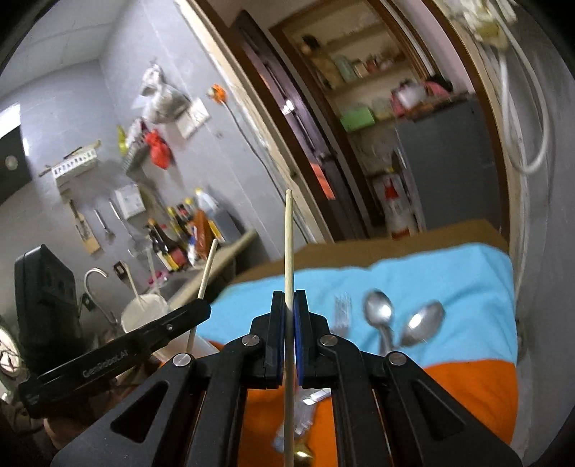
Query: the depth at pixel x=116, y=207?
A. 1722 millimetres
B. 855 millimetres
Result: B
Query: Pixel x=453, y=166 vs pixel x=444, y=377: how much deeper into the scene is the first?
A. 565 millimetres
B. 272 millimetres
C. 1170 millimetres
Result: A
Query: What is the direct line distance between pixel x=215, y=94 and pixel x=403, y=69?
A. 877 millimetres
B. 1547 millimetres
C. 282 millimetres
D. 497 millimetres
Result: B
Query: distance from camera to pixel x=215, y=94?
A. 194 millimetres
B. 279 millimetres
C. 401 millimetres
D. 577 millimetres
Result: D
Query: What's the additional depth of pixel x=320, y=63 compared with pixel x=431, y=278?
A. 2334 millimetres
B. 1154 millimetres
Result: B
